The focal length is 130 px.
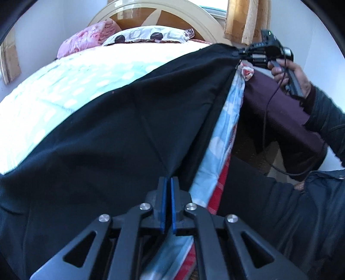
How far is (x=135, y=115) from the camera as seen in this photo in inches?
6.74

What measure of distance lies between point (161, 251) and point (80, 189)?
0.327 ft

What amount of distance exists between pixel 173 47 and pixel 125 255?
0.668 meters

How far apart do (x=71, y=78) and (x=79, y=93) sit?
16.7 centimetres

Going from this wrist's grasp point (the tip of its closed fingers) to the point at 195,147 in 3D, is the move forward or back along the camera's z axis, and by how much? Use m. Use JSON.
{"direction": "forward", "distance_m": 0.025}

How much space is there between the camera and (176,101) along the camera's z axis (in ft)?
0.641

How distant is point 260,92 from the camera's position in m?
0.278

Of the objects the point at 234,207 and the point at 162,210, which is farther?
the point at 234,207

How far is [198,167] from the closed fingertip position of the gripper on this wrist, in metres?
0.041

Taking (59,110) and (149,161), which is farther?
(59,110)

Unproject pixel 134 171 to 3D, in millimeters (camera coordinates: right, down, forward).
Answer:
(-35, 25, 130)

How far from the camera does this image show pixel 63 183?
103 millimetres

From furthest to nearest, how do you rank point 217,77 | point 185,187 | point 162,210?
point 217,77, point 185,187, point 162,210

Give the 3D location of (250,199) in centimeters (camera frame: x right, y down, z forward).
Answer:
(13.4, 8.5, 17.5)

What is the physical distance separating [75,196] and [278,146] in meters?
0.679

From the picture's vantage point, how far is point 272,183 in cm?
19.2

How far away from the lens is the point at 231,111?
0.681 feet

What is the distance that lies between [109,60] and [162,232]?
53.6cm

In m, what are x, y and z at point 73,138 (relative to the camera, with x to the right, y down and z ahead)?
(-0.121, -0.012, 0.136)

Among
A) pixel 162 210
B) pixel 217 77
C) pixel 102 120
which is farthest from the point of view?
pixel 217 77

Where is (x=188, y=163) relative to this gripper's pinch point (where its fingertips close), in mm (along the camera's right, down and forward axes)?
(22, -17, 13)

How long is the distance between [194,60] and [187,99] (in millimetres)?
153

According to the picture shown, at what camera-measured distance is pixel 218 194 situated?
173 millimetres

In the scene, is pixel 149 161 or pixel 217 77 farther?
pixel 217 77

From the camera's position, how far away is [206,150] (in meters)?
0.162

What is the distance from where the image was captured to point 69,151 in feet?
0.399

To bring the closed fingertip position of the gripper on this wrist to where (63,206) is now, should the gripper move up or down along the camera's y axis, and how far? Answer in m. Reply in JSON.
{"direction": "down", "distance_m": 0.026}
